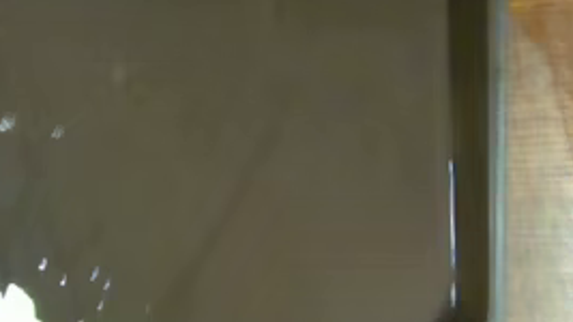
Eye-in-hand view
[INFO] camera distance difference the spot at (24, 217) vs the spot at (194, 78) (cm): 3.3
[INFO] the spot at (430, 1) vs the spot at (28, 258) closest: spot at (430, 1)
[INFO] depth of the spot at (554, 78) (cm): 18.5
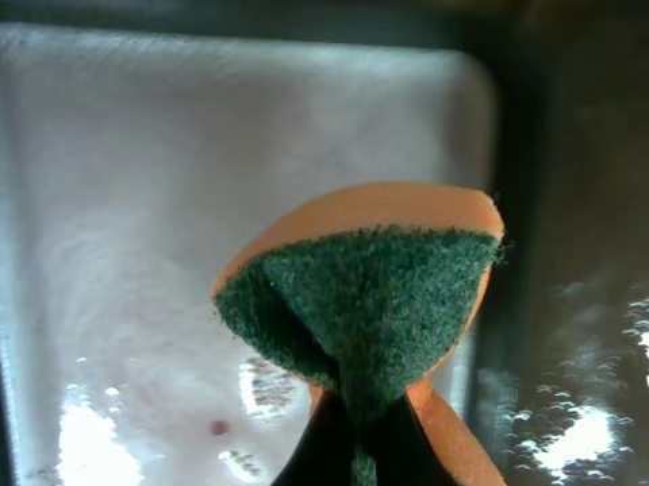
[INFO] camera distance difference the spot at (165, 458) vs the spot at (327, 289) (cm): 10.4
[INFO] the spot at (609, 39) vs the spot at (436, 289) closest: spot at (436, 289)
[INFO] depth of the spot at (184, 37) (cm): 14.7
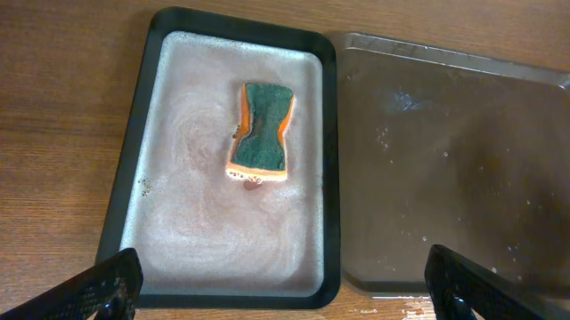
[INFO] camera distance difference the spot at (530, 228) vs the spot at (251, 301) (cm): 10.3
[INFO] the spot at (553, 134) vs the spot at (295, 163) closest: spot at (295, 163)
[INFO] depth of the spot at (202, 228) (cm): 25.3
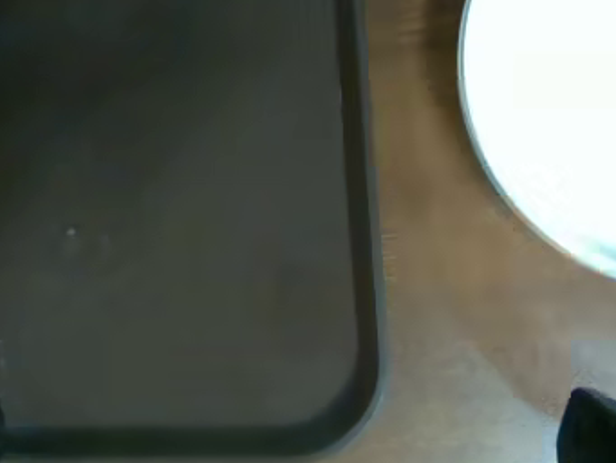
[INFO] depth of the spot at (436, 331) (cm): 27.1
